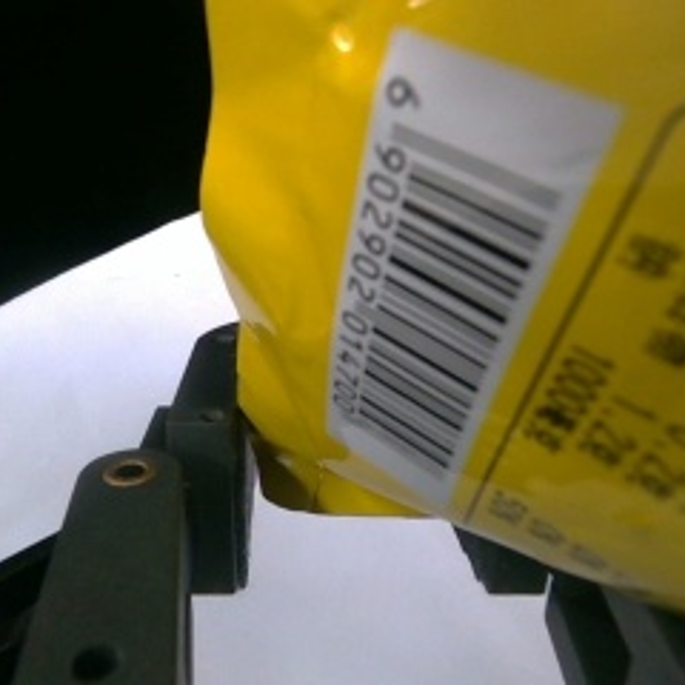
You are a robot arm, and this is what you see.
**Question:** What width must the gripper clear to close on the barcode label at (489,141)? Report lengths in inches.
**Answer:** It measures about 0.7 in.

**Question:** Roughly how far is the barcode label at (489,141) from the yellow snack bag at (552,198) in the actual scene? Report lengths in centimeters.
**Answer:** Around 0.6 cm.

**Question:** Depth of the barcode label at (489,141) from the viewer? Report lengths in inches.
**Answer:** Estimated at 1.8 in.

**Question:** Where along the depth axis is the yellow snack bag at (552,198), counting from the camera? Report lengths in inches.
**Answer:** Estimated at 1.7 in.

